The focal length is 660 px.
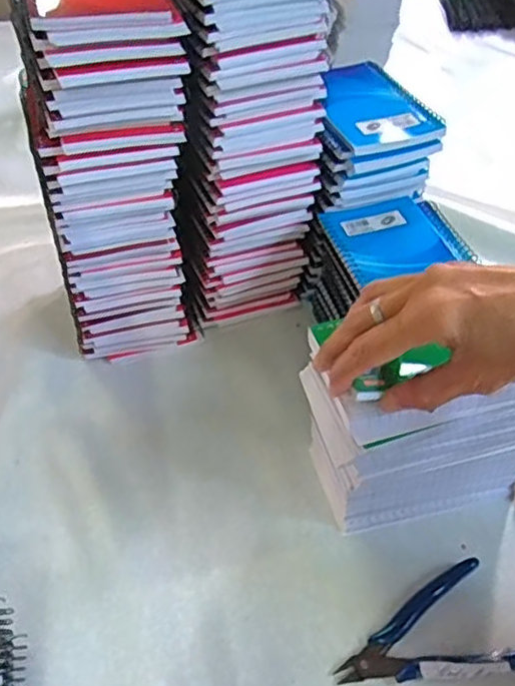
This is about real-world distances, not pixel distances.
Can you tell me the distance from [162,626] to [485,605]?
0.208 m

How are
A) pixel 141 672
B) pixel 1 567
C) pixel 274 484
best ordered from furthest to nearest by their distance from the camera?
pixel 274 484 → pixel 1 567 → pixel 141 672

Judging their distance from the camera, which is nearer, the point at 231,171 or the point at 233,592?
the point at 233,592

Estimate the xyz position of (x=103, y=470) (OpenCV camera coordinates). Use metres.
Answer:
(-0.116, 0.096, 0.495)

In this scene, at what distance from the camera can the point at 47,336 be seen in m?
0.597

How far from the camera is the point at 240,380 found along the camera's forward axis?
1.833 feet

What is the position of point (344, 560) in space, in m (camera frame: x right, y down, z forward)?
(0.059, 0.148, 0.442)

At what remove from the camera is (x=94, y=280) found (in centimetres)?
53.0

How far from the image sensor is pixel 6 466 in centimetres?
49.7

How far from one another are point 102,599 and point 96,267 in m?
0.249

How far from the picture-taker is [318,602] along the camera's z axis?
423mm

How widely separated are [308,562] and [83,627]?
0.151 m

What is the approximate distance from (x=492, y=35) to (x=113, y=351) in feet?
2.917

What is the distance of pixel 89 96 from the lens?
416mm

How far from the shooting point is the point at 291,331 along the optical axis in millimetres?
604

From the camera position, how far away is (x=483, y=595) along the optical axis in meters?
0.425

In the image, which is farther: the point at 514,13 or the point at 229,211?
the point at 514,13

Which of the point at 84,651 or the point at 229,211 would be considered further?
the point at 229,211

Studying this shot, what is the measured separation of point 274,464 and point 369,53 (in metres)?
0.710

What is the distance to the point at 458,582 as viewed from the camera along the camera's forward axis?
43.1 centimetres

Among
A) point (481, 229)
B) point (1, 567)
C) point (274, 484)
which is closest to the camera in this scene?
point (1, 567)

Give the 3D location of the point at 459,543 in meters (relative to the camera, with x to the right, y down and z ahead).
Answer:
(0.141, 0.140, 0.455)

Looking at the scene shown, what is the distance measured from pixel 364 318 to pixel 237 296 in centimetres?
25.0
